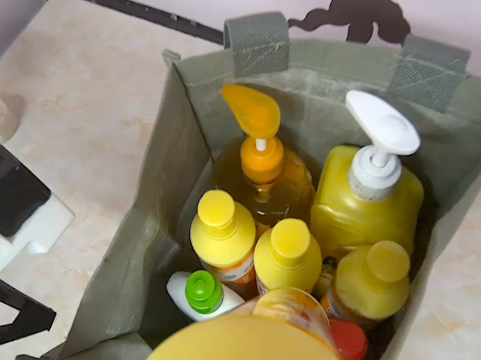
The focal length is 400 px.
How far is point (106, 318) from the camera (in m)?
0.276
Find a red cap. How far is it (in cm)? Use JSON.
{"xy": [349, 336], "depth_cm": 28.8}
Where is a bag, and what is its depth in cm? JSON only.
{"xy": [469, 117], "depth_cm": 25.5}
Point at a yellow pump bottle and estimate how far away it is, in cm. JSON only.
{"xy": [369, 197], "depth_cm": 29.9}
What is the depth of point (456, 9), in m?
0.503
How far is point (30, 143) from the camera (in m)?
0.621
